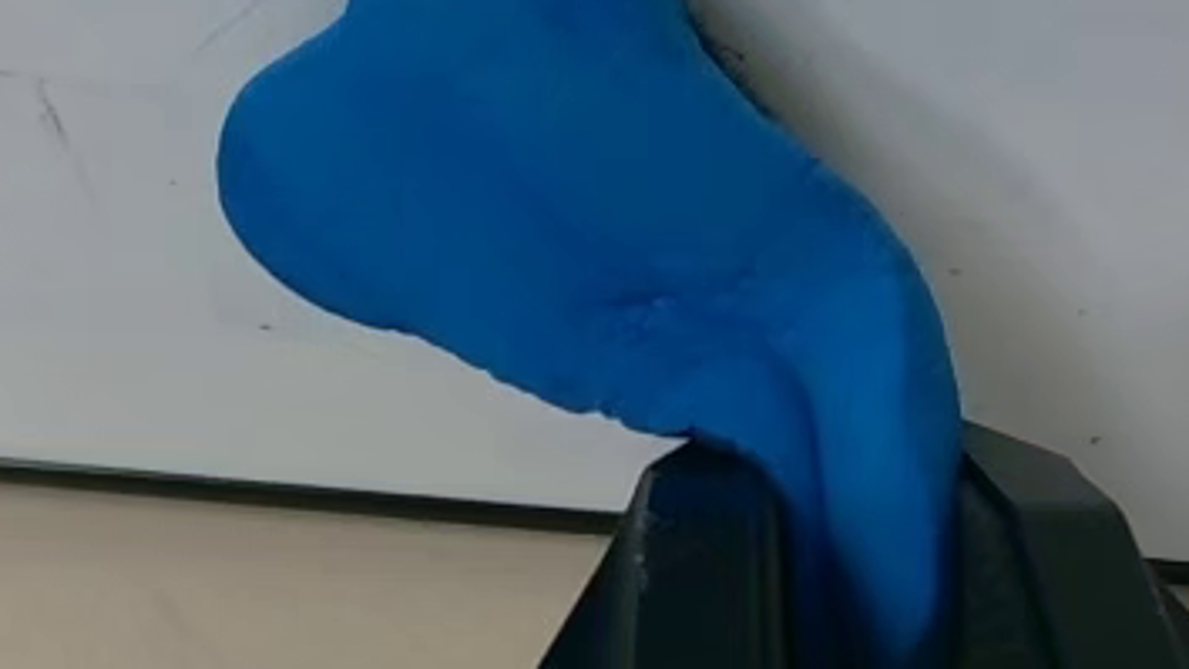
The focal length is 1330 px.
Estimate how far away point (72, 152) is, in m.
0.119
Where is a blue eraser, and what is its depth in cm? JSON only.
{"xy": [505, 166], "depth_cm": 9.5}
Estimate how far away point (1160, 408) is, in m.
0.133
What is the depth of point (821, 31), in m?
0.107
